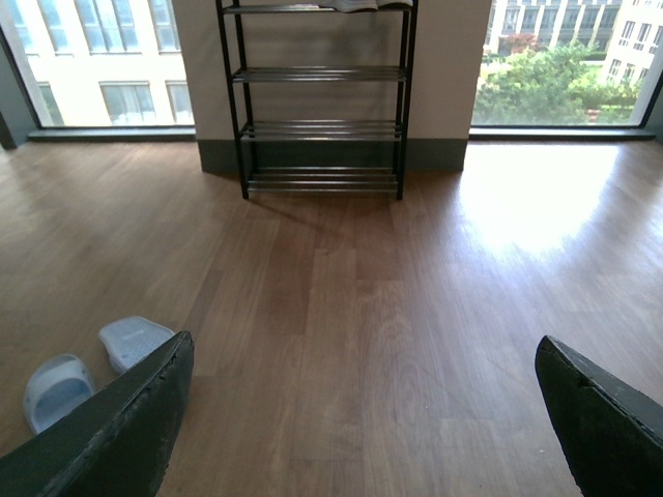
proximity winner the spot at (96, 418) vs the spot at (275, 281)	spot at (96, 418)
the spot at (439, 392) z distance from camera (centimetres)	67.7
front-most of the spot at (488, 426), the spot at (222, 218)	spot at (488, 426)
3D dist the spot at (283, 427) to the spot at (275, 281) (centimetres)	36.4
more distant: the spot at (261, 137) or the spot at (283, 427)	spot at (261, 137)
